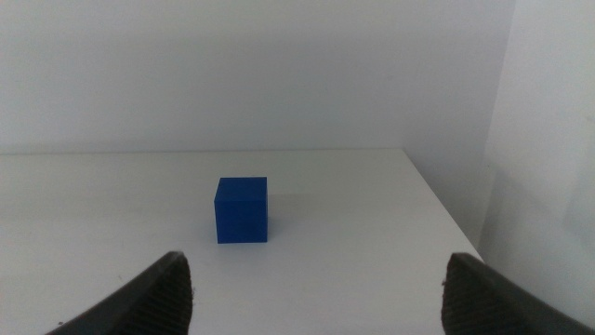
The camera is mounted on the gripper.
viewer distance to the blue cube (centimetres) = 40.7
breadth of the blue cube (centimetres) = 5.0
